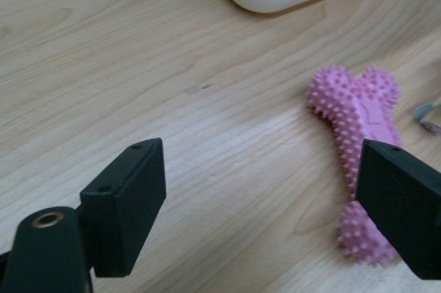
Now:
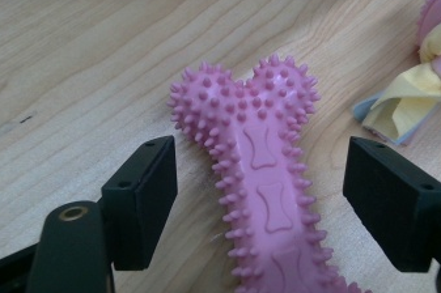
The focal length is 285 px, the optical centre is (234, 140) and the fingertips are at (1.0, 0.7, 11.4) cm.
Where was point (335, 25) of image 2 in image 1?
[400, 61]
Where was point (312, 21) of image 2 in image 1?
[384, 57]
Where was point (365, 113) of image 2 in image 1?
[424, 113]
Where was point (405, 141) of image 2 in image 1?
out of view
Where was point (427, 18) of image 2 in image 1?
out of view
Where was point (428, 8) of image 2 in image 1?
out of view
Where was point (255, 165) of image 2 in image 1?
[369, 122]
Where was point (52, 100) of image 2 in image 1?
[222, 78]
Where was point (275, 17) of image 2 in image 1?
[360, 51]
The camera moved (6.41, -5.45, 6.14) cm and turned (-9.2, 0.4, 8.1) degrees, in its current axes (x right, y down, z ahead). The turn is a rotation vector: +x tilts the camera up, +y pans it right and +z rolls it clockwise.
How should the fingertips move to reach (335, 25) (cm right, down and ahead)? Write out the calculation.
Match in image 1: (400, 61)
Lens distortion: small
With the camera's turn undone = (400, 61) rotated by (9.2, -0.4, -8.1) degrees = (392, -15)
Disparity in x = 392 - 335 = 57 px
Pixels from centre = 392 - 234 = 158 px
Depth = (focal length * move right - pixels from centre * move ahead) / disparity = (285 * 6.41 - 158 * 6.14) / 57 = (1826.85 - 970.12) / 57 = 856.73 / 57 = 15.0 cm
Right of the camera = (x - centre x) * depth / focal length = (335 - 234) * 15.0 / 285 = 5.3 cm
Down from the camera = (y - centre y) * depth / focal length = (25 - 140) * 15.0 / 285 = -6.1 cm
Offset = (right, down, depth) - fingertips = (5.3, -6.1, 15.0) - (1.0, 0.7, 11.4) = (4.3, -6.8, 3.6) cm
Between the fingers? no
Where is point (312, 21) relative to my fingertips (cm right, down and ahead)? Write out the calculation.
Match in image 1: (384, 57)
Lens distortion: small
With the camera's turn undone = (384, 57) rotated by (9.2, -0.4, -8.1) degrees = (374, -17)
Disparity in x = 374 - 312 = 62 px
Pixels from centre = 374 - 234 = 140 px
Depth = (focal length * move right - pixels from centre * move ahead) / disparity = (285 * 6.41 - 140 * 6.14) / 62 = (1826.85 - 859.6) / 62 = 967.25 / 62 = 15.6 cm
Right of the camera = (x - centre x) * depth / focal length = (312 - 234) * 15.6 / 285 = 4.3 cm
Down from the camera = (y - centre y) * depth / focal length = (21 - 140) * 15.6 / 285 = -6.5 cm
Offset = (right, down, depth) - fingertips = (4.3, -6.5, 15.6) - (1.0, 0.7, 11.4) = (3.3, -7.2, 4.2) cm
Between the fingers? no
